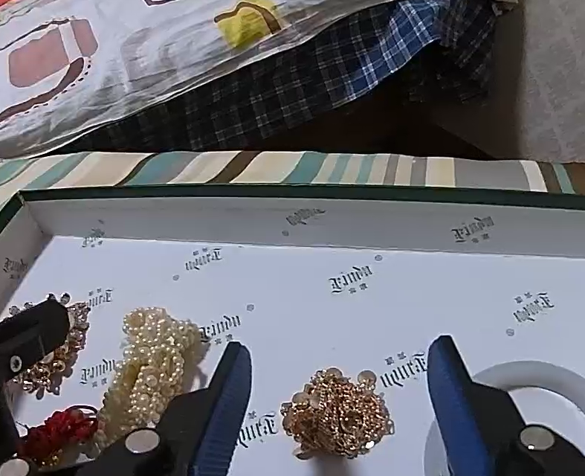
distance the white-lined box lid at [337, 222] to the small gold brooch at [340, 412] (inches) = 3.2
pixel [529, 172] z-depth (inches) = 10.1
the white-lined box lid at [337, 222] distance from viewpoint (inches) = 7.8
spatial distance pixel [183, 61] to pixel [44, 423] (inches) = 18.2
the small gold brooch at [340, 412] depth (from camera) (inches) = 5.9
